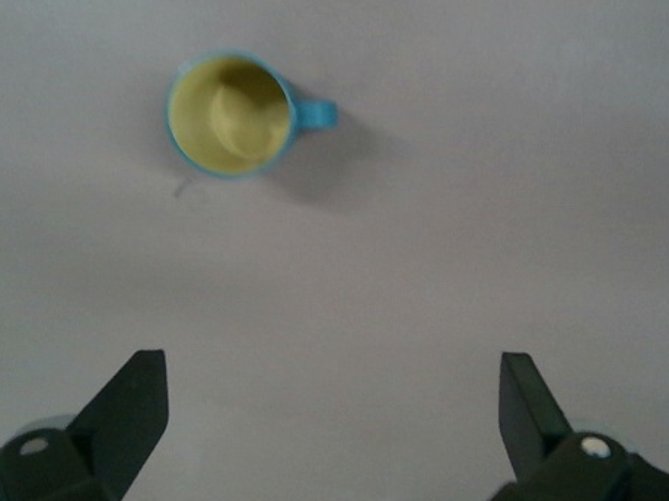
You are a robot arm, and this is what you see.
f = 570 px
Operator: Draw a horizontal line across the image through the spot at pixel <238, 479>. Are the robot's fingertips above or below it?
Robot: above
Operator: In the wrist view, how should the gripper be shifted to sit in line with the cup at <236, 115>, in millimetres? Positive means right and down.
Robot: -97, -82
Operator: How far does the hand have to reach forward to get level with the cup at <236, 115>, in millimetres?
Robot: 300
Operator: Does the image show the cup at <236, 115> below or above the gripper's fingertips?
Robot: above
